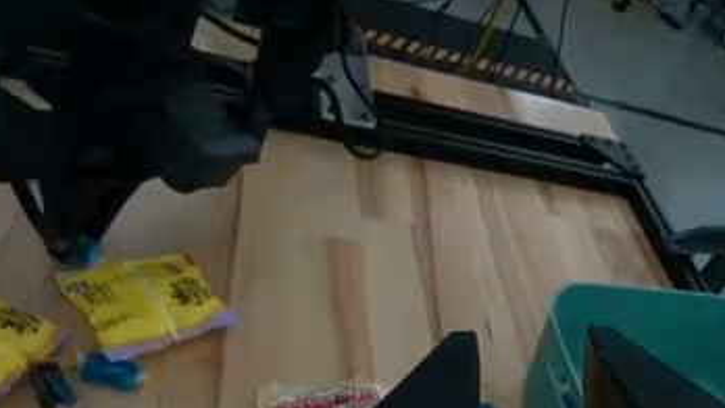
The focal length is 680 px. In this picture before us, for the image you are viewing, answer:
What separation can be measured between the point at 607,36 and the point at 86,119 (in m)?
3.734

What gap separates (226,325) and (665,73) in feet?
11.791

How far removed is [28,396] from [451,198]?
36.0 centimetres

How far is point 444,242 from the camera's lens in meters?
0.552

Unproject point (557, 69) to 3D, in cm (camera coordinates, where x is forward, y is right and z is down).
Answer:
(297.0, 86.9, -59.8)

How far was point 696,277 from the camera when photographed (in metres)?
0.582

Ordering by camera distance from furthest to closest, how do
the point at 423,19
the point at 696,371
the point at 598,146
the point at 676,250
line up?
the point at 423,19 > the point at 598,146 > the point at 676,250 > the point at 696,371

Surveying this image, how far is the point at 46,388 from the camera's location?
0.361 m

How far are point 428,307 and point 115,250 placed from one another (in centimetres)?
21.2

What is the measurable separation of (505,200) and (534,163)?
65 millimetres

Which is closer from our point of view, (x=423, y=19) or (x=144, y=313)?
(x=144, y=313)

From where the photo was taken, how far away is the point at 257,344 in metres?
0.426

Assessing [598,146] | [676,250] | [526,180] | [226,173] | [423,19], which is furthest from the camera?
[423,19]

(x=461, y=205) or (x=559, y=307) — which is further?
(x=461, y=205)

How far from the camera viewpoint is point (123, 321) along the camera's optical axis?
40.0 centimetres

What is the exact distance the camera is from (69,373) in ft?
1.251

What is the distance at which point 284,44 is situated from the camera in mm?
555

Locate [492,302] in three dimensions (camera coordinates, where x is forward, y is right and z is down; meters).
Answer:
(0.510, 0.100, 0.076)

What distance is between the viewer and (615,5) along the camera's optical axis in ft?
13.587

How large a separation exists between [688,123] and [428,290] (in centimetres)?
300.8

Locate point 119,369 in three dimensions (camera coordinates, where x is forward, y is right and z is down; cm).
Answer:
(38.1, -13.0, 9.0)

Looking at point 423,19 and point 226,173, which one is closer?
point 226,173

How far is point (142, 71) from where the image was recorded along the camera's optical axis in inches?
14.24
